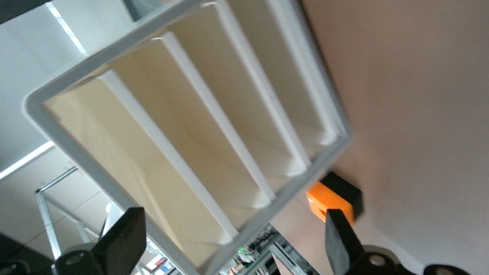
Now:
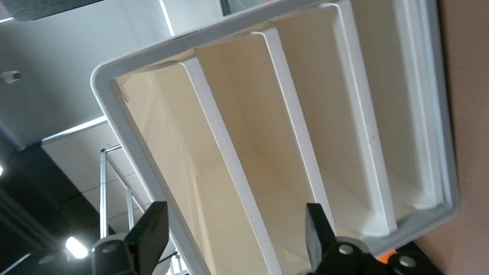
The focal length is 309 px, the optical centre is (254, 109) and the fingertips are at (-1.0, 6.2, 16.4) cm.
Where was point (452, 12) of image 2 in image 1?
out of view
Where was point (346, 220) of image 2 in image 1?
[273, 169]
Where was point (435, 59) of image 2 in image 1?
[302, 27]
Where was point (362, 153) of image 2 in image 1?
[269, 113]
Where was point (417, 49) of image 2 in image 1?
[287, 23]
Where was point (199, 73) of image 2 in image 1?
[118, 83]
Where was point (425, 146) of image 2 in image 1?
[315, 95]
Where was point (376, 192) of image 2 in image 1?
[288, 140]
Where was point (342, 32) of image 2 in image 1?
[226, 22]
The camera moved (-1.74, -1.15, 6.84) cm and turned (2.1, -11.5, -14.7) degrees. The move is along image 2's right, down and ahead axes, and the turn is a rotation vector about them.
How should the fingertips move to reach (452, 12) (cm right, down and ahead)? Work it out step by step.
Match in image 1: out of view, so can't triangulate
Depth ≈ 27.0 cm
Right of the camera ≈ 17.5 cm
Down from the camera ≈ -8.6 cm
Offset = (right, down, depth) - fingertips = (17.5, -8.6, 27.0) - (-1.0, 6.2, 16.4) = (18.5, -14.8, 10.6) cm
If I closed now, would that point be between the fingertips? no
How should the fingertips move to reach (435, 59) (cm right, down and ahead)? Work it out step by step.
Match in image 1: (302, 27)
Lens distortion: small
Without the rotation = (302, 27) rotated by (-2.1, 11.5, 14.7) degrees = (386, 58)
Shift in x = 386 - 435 = -49 px
Pixels from centre = 386 - 254 = 132 px
Depth = (focal length · move right - pixels from centre · move ahead) / shift = (309 · (-1.74) - 132 · 6.84) / (-49) = (-537.66 - 902.88) / (-49) = -1440.54 / (-49) = 29.4 cm
Right of the camera ≈ 17.4 cm
Down from the camera ≈ -4.8 cm
Offset = (right, down, depth) - fingertips = (17.4, -4.8, 29.4) - (-1.0, 6.2, 16.4) = (18.4, -11.0, 13.0) cm
If I closed now, would that point be between the fingertips? no
